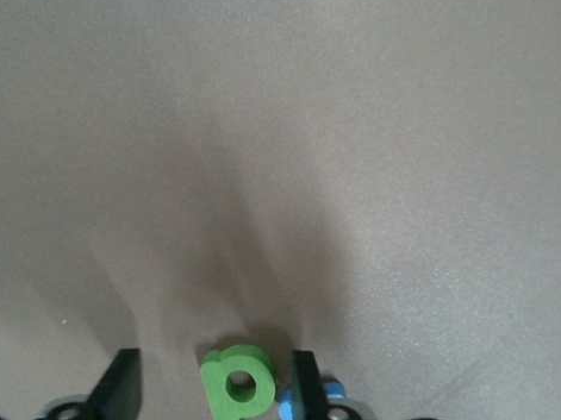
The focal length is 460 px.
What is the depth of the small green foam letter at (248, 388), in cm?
16.0
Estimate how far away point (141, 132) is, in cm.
14.7
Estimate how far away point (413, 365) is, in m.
0.156
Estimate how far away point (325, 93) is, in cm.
14.1
